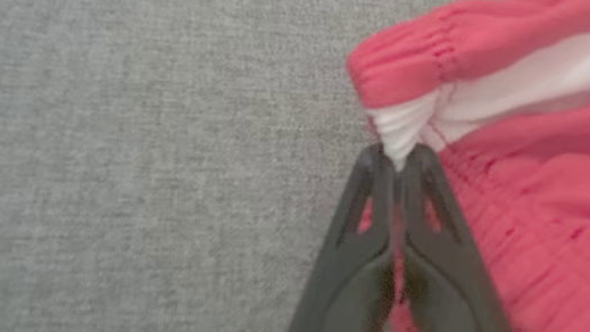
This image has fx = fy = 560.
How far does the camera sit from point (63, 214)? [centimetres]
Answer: 12.0
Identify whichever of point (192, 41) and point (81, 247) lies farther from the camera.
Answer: point (192, 41)
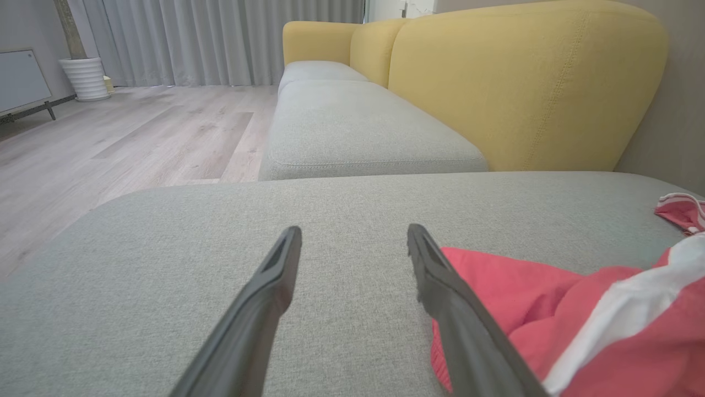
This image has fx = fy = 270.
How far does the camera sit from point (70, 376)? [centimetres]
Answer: 17.1
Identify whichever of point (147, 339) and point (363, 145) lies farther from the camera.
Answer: point (363, 145)
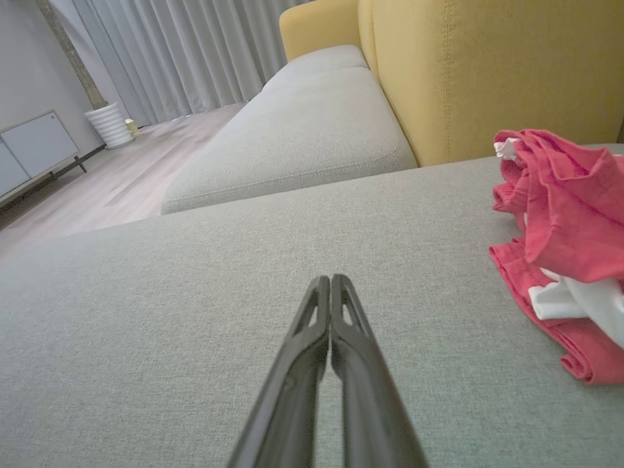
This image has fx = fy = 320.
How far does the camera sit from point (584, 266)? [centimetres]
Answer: 15.0
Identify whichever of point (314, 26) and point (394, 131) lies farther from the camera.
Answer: point (314, 26)
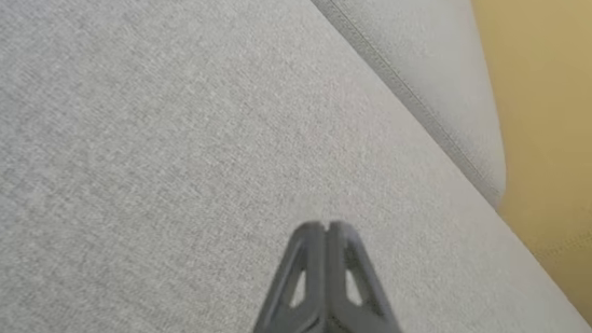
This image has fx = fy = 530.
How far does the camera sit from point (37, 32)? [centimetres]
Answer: 19.2
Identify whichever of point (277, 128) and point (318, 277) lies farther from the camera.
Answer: point (277, 128)
